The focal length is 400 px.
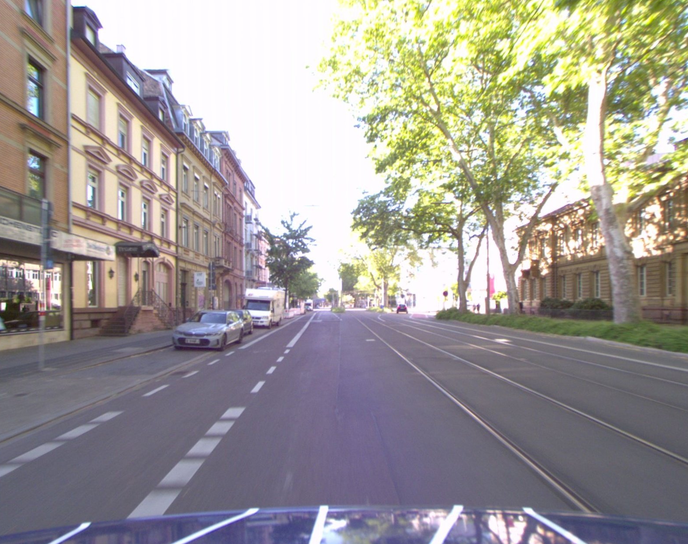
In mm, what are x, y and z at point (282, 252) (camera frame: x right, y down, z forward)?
(-8339, -2389, 51803)

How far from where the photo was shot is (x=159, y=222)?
23.7 meters

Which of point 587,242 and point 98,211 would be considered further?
point 587,242

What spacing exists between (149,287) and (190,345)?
10.7m

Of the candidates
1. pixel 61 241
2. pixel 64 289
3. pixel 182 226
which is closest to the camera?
pixel 61 241

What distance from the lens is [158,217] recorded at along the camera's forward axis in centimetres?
2373

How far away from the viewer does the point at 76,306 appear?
51.3 ft

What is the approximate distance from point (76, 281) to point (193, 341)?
21.1 ft

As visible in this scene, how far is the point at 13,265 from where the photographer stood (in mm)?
13304

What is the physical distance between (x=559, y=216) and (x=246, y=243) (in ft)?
111

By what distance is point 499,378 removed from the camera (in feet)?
27.9

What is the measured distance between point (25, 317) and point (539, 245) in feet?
146

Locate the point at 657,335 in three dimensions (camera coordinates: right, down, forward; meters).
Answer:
(11.19, 2.35, 14.78)

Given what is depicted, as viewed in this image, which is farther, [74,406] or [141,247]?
[141,247]

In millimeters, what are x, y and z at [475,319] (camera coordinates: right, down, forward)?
(9911, 3771, 30745)

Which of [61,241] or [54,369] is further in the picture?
[61,241]

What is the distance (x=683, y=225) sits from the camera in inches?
1008

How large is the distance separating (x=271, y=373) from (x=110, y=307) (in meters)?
12.5

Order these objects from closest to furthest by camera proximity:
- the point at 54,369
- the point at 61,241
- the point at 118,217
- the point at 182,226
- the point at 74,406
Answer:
the point at 74,406 → the point at 54,369 → the point at 61,241 → the point at 118,217 → the point at 182,226

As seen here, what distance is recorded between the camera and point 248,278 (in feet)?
158

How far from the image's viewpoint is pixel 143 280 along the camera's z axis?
2237 centimetres

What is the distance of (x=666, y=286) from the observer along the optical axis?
91.7 ft

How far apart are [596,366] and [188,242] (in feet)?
84.7
